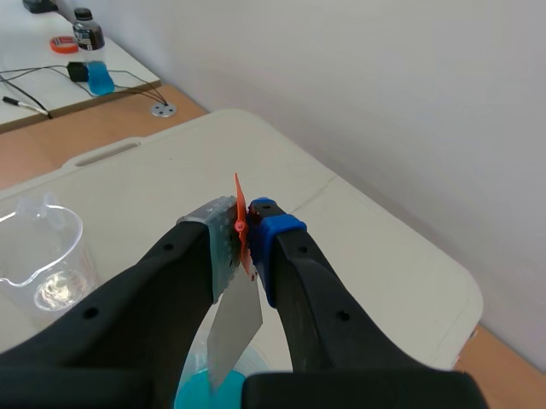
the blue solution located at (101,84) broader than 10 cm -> Nope
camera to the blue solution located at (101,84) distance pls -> The depth is 96.3 cm.
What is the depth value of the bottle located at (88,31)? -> Estimated at 84.3 cm.
